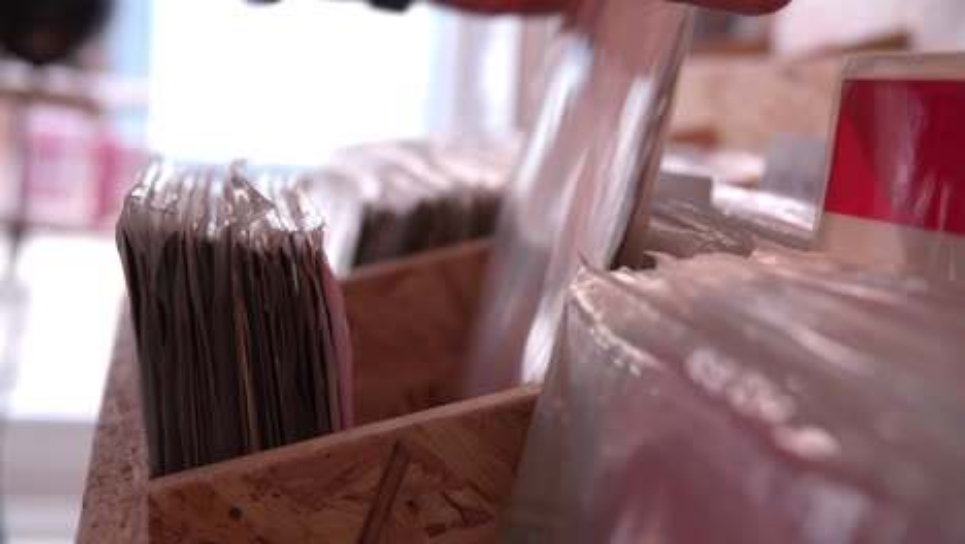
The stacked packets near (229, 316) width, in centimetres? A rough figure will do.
15 centimetres
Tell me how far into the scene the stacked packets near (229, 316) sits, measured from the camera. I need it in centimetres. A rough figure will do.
74 centimetres
